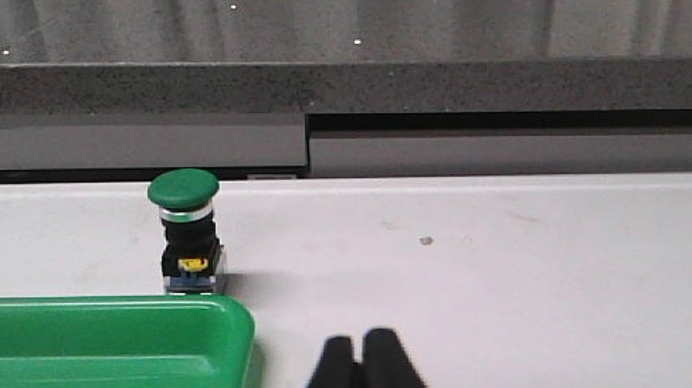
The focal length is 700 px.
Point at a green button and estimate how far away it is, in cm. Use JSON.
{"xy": [183, 189], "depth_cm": 38.5}
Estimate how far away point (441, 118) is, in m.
0.555
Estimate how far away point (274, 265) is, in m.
0.454
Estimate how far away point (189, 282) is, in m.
0.399
